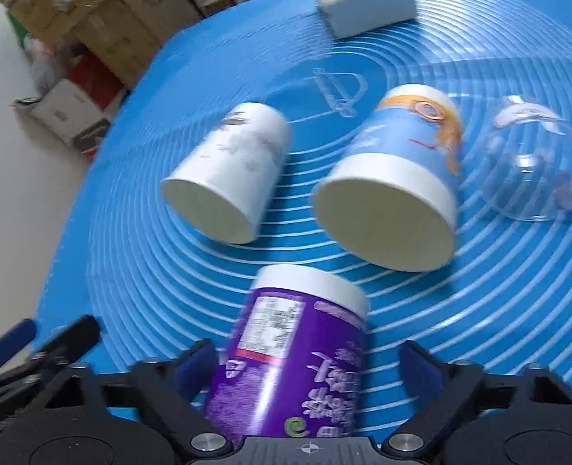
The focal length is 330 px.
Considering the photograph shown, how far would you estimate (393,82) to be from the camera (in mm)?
248

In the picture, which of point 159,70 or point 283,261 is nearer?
point 283,261

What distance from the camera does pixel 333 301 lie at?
129 mm

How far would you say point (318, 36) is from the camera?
33.1 cm

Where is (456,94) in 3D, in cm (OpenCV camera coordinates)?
(12.5, -10.8, 21.5)

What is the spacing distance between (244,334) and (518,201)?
16.0cm

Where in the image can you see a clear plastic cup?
[530,164]

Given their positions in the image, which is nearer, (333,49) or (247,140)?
(247,140)

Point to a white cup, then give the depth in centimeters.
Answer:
(230, 173), 18.8 centimeters

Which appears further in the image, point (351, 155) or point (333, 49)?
point (333, 49)

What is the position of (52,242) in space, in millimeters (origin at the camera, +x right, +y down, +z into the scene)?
(-944, 12, 1113)

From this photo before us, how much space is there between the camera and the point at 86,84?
84.8cm

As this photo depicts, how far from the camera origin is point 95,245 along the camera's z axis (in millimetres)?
328

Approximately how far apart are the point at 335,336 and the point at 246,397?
0.042 meters

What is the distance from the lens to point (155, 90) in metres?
0.456

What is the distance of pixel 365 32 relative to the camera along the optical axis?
30.2cm

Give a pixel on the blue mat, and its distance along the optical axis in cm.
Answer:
[534,312], 13.1 cm

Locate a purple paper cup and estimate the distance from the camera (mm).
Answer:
[292, 357], 112 mm

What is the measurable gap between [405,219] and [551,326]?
0.096m

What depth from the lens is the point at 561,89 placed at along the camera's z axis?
0.178m

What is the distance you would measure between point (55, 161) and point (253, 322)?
1398 millimetres

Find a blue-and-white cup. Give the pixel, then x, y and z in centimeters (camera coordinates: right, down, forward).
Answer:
(395, 182), at (4.1, -2.0, 12.3)
